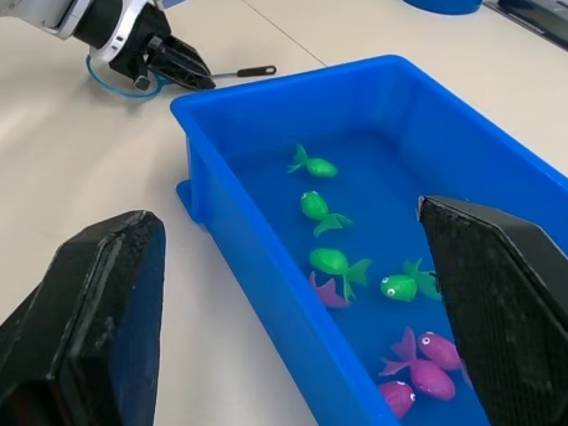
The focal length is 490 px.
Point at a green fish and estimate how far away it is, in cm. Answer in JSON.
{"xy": [330, 261], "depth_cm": 30.6}
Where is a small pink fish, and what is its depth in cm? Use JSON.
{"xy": [399, 395], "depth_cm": 25.1}
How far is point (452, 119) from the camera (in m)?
0.355
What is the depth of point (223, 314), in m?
0.296
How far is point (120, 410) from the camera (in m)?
0.062
